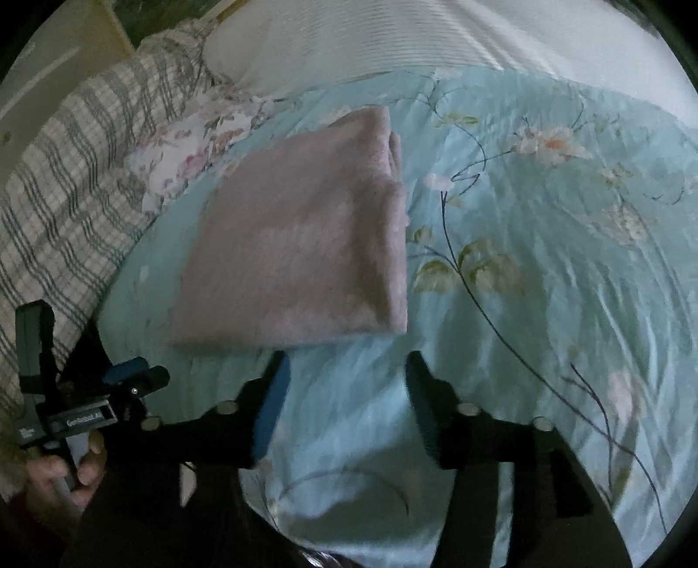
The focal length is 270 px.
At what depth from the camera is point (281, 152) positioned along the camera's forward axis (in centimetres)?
30.2

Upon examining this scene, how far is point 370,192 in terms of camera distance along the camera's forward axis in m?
0.18

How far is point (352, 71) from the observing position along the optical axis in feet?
1.57

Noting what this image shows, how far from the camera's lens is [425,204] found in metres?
0.24

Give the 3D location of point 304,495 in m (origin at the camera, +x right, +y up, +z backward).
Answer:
(-0.026, -0.132, -0.134)

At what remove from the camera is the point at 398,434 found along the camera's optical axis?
0.451ft

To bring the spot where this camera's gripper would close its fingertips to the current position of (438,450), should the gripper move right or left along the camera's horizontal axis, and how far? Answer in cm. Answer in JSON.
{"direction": "right", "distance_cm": 2.6}

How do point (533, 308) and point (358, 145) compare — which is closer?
point (533, 308)

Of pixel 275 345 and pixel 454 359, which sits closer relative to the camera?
pixel 454 359

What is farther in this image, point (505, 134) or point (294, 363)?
point (505, 134)

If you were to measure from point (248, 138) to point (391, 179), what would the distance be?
0.54m

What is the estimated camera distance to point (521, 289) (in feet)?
0.49

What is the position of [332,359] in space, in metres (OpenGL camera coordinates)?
(-0.009, -0.047, -0.176)

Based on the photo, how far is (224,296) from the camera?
197mm

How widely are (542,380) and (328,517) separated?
148mm

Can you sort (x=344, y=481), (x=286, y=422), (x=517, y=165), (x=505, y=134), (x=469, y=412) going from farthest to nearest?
(x=505, y=134), (x=517, y=165), (x=286, y=422), (x=344, y=481), (x=469, y=412)

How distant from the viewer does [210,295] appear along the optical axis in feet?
0.67

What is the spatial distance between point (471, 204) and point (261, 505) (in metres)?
0.31

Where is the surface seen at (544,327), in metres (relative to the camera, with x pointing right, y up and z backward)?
(0.115, -0.023, -0.124)

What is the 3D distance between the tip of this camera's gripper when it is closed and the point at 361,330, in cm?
2.9

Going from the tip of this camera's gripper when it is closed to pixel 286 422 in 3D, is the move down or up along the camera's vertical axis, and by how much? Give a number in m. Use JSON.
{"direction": "down", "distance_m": 0.052}

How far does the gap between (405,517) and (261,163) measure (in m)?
0.37

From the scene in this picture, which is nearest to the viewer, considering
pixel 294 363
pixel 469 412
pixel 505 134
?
pixel 469 412

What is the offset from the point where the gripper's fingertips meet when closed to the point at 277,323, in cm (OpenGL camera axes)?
(-4.5, 1.3, -4.0)

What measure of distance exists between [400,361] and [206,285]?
0.17 m

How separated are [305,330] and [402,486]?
0.364 feet

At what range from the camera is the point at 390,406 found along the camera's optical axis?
0.15 m
